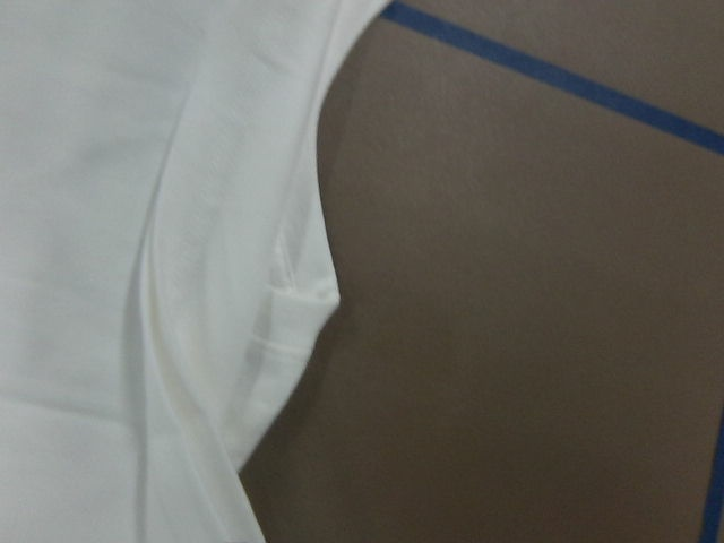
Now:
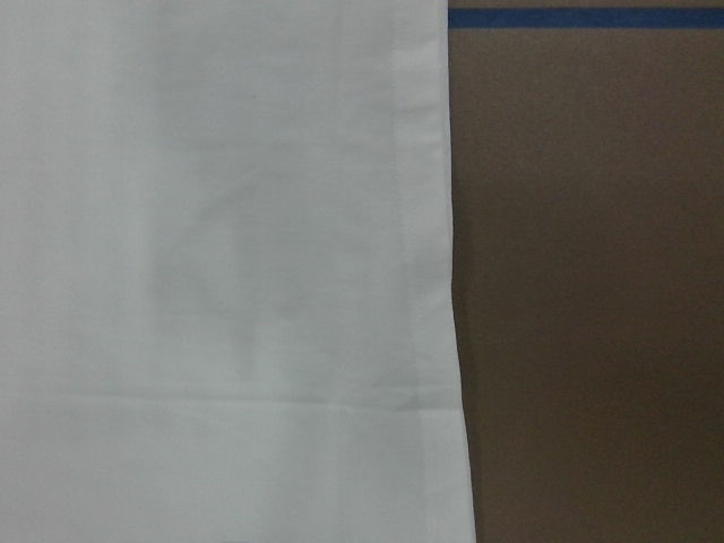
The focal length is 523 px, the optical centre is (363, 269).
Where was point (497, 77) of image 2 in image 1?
[478, 114]
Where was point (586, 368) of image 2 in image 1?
[497, 447]
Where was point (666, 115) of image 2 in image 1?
[622, 207]
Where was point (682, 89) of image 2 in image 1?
[640, 187]
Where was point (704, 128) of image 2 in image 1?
[650, 230]
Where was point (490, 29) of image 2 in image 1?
[483, 63]
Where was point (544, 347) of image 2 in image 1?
[460, 417]
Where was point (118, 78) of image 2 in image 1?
out of view
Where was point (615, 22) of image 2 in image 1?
[598, 101]
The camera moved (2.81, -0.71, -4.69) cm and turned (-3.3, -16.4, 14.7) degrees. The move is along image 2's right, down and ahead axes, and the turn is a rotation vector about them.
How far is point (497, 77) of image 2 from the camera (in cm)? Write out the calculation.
Same point in image 1: (478, 114)
Lens distortion: small
Without the rotation = (478, 114) rotated by (3.3, 16.4, -14.7) degrees = (598, 15)
Shift in x = 598 - 497 = 101 px
Pixels from centre = 598 - 363 = 235 px
Depth = (focal length * move right - pixels from centre * move ahead) / shift = (523 * 2.81 - 235 * (-4.69)) / 101 = (1469.63 - (-1102.15)) / 101 = 2571.78 / 101 = 25.5 cm
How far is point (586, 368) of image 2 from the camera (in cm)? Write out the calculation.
Same point in image 1: (497, 447)
Lens distortion: small
Without the rotation = (497, 447) rotated by (3.3, 16.4, -14.7) degrees = (713, 371)
Shift in x = 713 - 586 = 127 px
Pixels from centre = 713 - 363 = 350 px
Depth = (focal length * move right - pixels from centre * move ahead) / shift = (523 * 2.81 - 350 * (-4.69)) / 127 = (1469.63 - (-1641.5)) / 127 = 3111.13 / 127 = 24.5 cm
